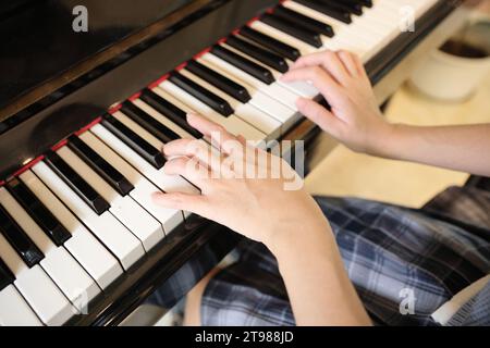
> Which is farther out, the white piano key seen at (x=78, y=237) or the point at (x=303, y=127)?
point at (x=303, y=127)
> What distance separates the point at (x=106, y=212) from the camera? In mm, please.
623
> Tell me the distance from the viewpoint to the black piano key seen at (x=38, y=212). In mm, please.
617
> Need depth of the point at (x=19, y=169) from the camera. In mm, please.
656
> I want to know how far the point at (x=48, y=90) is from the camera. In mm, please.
654
